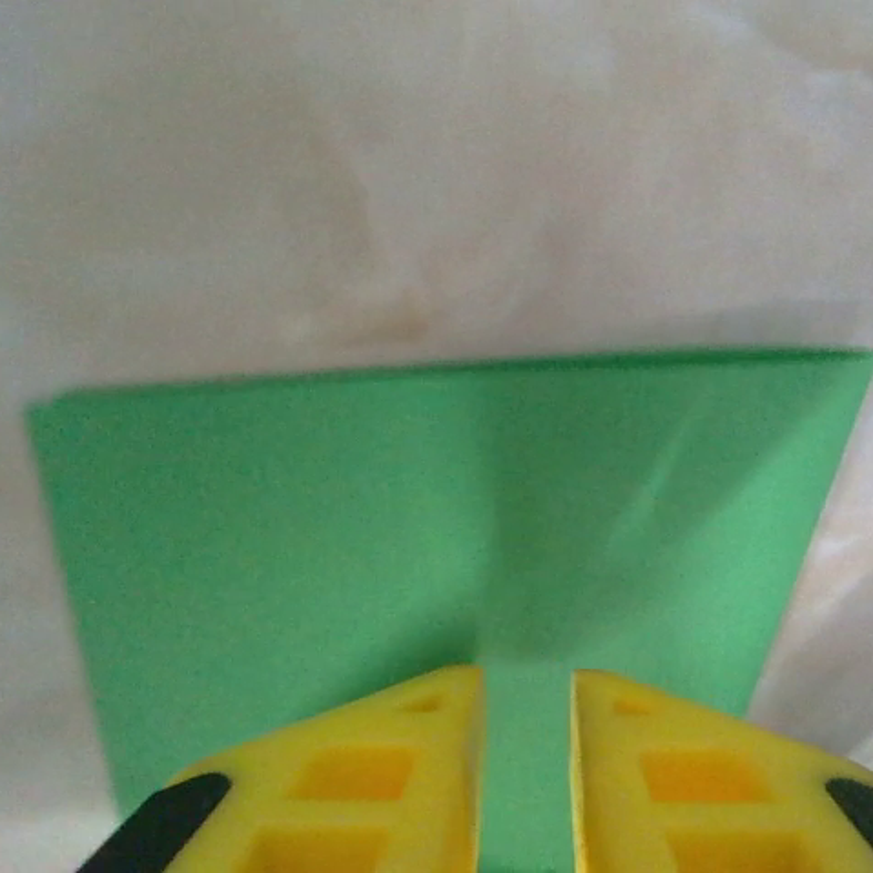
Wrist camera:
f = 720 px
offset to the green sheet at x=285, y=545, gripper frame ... left 2.6 cm / up 2.8 cm / back 0.6 cm
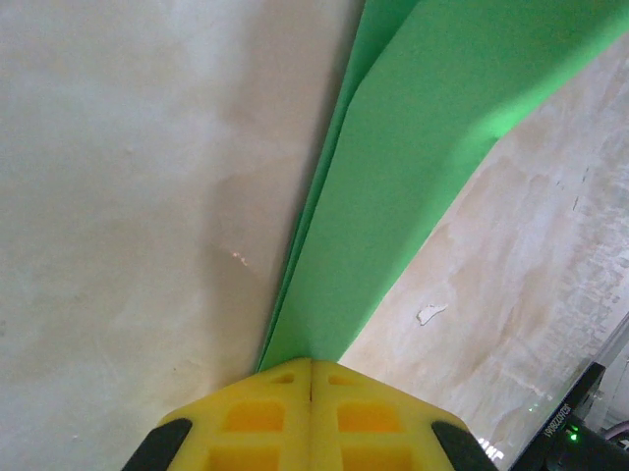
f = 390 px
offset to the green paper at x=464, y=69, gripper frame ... right 3.4 cm / up 6.8 cm / forward 2.4 cm
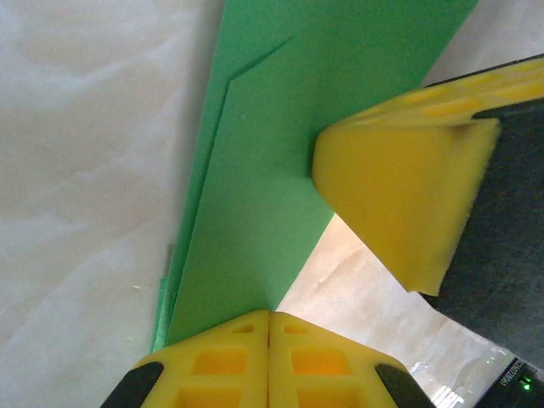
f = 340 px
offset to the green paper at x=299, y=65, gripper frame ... right 0.6 cm / up 6.8 cm / forward 0.8 cm
